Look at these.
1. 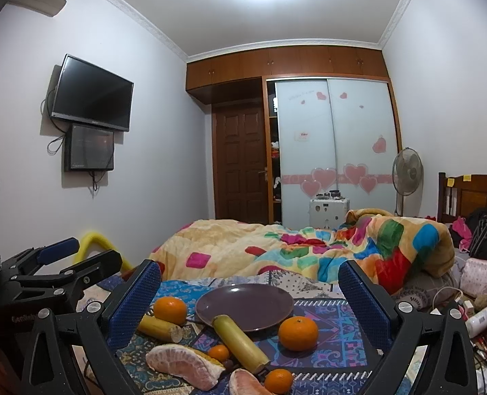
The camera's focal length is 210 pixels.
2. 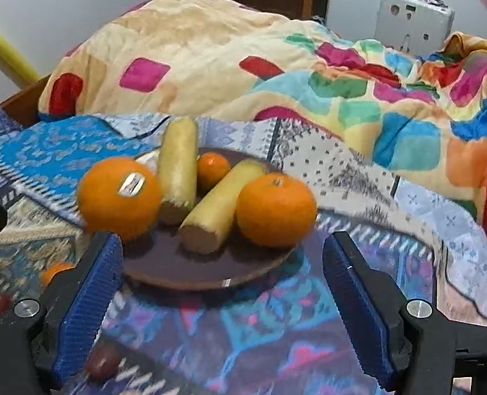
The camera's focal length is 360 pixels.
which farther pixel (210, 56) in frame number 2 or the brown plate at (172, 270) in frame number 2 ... pixel (210, 56) in frame number 2
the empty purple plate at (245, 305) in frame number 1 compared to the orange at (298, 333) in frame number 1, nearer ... orange
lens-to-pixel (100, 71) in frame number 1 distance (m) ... 1.03
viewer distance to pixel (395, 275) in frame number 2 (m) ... 0.29
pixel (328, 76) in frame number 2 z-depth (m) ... 0.75
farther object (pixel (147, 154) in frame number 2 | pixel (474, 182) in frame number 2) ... pixel (474, 182) in frame number 2
